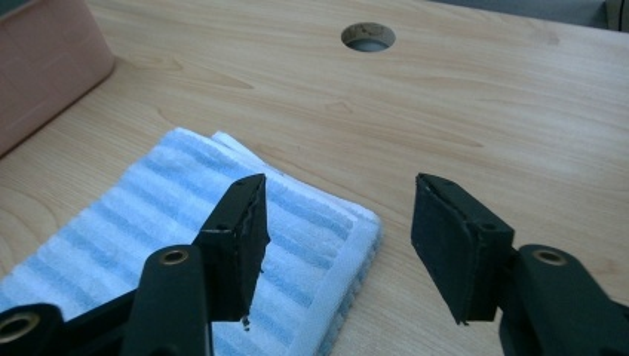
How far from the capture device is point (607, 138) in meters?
0.213

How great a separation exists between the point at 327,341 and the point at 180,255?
0.096 m

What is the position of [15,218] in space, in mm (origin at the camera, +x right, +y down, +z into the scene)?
(-183, 25, 197)

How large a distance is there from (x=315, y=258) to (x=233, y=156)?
3.10 inches

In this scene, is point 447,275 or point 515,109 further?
point 515,109

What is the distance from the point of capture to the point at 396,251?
17.4 centimetres

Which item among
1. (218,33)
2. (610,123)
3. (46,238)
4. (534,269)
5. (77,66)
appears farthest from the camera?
(218,33)

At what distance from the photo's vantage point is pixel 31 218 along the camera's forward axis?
0.196 metres

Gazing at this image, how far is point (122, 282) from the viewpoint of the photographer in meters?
0.153

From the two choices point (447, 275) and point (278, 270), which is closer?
point (447, 275)

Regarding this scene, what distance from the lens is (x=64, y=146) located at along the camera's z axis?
0.231m

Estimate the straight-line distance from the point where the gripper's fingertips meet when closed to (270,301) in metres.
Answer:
0.069

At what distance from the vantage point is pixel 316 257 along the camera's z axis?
0.156 metres

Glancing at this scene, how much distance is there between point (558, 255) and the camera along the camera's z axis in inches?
2.61

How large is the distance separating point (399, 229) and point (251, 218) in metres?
0.119

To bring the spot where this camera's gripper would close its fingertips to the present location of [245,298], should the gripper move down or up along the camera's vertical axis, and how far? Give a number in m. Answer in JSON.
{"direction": "down", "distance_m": 0.022}

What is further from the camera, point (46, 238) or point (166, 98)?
point (166, 98)

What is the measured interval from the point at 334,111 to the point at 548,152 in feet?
0.474

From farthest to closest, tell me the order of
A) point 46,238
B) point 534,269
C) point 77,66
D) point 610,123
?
point 77,66, point 610,123, point 46,238, point 534,269

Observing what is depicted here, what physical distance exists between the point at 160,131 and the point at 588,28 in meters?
0.375

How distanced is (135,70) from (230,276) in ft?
0.898

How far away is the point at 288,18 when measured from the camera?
319 millimetres

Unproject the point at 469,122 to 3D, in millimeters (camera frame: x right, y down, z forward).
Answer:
(110, -39, 227)

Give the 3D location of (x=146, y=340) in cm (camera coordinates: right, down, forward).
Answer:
(-2.5, 2.4, 4.7)

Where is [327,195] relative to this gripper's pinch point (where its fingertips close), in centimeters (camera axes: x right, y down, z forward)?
(-0.2, 0.3, 6.7)

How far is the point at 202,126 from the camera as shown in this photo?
23.6cm

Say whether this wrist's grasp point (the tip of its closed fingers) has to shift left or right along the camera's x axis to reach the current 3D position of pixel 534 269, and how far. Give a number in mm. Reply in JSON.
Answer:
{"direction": "right", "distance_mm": 34}
